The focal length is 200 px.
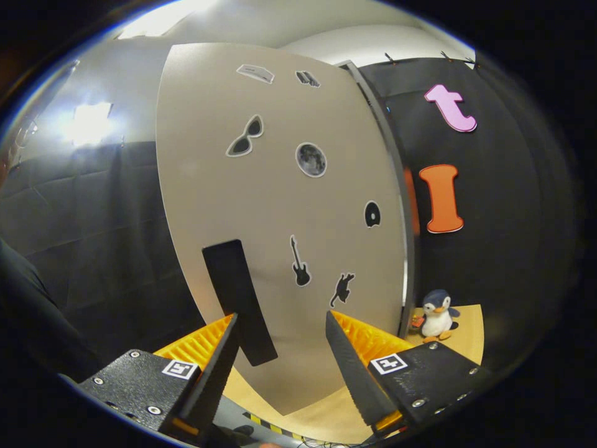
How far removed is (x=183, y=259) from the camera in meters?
0.127

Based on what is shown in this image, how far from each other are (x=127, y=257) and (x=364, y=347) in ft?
3.643

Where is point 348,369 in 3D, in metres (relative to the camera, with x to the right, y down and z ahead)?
(0.030, 0.090, 0.082)

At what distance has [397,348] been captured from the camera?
81 mm

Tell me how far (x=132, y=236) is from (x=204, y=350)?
1052mm

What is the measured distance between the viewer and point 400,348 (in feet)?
0.265

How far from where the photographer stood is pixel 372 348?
0.291ft

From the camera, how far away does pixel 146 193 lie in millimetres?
864

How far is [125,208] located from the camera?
76.9 centimetres

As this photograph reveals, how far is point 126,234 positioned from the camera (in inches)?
29.93

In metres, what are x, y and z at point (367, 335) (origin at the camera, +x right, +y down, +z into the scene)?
(0.045, 0.078, 0.103)

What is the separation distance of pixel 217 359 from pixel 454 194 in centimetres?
93.8

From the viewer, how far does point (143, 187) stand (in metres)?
0.854

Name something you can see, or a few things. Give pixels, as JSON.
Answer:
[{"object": "shoe cabinet door", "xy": [277, 206]}]
